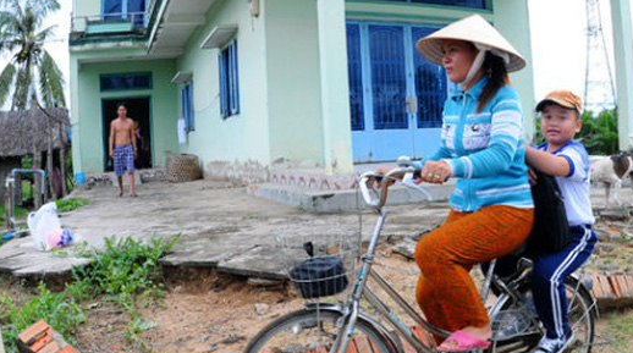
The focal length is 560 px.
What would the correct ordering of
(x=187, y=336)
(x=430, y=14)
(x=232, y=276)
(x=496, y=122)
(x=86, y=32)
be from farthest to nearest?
(x=86, y=32), (x=430, y=14), (x=232, y=276), (x=187, y=336), (x=496, y=122)

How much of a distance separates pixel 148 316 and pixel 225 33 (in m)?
7.53

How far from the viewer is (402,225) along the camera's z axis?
181 inches

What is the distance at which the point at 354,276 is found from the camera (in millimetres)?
1976

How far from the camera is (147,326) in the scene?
3.16m

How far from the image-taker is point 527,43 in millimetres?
9898

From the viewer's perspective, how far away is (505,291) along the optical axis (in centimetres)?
230

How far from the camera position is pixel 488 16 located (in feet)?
31.3

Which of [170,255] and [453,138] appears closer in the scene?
[453,138]

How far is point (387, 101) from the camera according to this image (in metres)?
8.55

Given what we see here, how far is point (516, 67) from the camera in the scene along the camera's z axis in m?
2.27

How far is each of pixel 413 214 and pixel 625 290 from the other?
227cm

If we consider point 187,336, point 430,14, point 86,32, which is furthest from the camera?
point 86,32

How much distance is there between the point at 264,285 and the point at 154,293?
2.34ft

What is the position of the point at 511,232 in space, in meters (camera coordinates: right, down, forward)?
(0.74, 0.21, 2.08)

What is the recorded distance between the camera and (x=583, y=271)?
3.60 meters

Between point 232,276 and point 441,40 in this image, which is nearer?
point 441,40

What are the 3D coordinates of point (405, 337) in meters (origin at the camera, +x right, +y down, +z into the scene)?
(0.34, 0.62, 2.13)

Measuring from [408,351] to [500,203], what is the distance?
3.20ft

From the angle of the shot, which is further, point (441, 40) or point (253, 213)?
point (253, 213)

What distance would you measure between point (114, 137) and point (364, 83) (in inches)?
180

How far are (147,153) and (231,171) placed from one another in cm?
774

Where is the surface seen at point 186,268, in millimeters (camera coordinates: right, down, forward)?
(-858, 610, 3804)
